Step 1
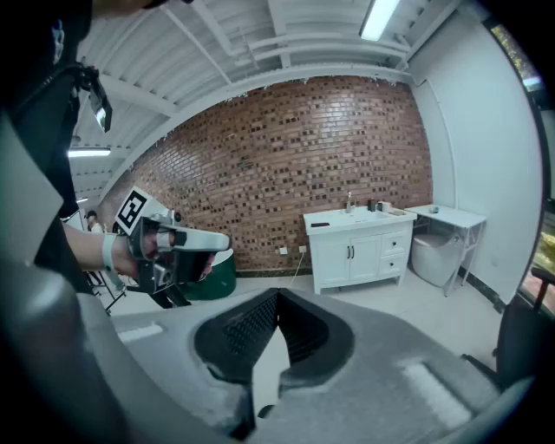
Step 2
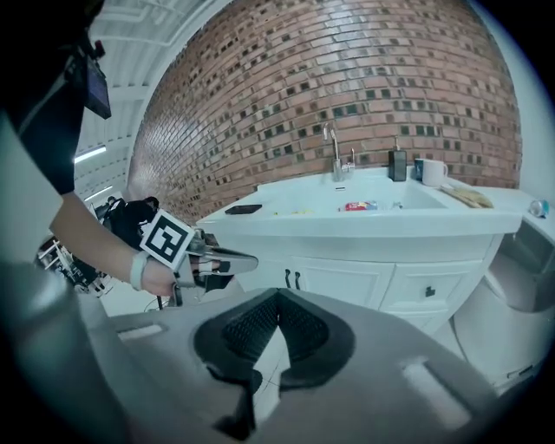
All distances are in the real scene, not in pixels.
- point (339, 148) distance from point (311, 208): 33.9 cm
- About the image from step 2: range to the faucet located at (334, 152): 52.9 cm
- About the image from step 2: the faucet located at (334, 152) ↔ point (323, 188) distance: 17.5 cm
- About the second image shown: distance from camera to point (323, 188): 60.6 cm
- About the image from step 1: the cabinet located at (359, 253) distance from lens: 105.0 cm
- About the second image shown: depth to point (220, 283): 23.9 cm
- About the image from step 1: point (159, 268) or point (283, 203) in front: point (159, 268)
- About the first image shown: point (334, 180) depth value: 135.5 cm
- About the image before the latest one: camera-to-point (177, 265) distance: 16.3 cm
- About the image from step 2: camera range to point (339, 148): 56.6 cm
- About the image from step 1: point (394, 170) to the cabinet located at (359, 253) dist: 111.6 cm
